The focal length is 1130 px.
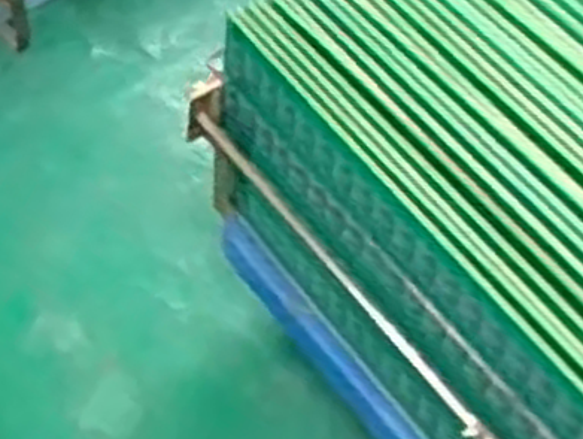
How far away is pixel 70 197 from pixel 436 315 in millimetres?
692

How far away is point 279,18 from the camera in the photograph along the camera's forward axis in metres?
1.147

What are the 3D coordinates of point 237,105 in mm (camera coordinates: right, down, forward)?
(-59, -125, 1232)

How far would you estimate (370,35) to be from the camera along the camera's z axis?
47.07 inches

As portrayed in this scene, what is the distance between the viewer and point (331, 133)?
3.645 feet

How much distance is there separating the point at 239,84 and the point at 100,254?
454mm

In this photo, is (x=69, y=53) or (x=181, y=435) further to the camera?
(x=69, y=53)

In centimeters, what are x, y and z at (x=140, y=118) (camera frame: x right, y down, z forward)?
(-23.7, -15.8, 177.2)

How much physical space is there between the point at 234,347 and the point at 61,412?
240mm

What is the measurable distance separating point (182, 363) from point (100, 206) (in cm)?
26.8

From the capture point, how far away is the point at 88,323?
1.528 metres

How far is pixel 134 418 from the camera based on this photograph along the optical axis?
4.883ft

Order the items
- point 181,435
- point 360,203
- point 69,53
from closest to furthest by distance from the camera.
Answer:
point 360,203
point 181,435
point 69,53

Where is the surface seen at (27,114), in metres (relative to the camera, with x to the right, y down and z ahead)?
(-0.393, -0.156, 1.665)

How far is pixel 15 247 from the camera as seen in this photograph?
5.079ft

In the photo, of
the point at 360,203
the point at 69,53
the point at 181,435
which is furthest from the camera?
the point at 69,53

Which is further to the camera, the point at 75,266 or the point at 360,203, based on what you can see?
the point at 75,266

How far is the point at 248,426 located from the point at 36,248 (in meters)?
0.380

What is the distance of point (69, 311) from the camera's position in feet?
5.028

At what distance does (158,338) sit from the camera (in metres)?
1.524

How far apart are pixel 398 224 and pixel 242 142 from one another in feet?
0.857

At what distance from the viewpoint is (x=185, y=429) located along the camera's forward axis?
1479 millimetres

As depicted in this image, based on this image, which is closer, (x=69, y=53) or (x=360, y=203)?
(x=360, y=203)
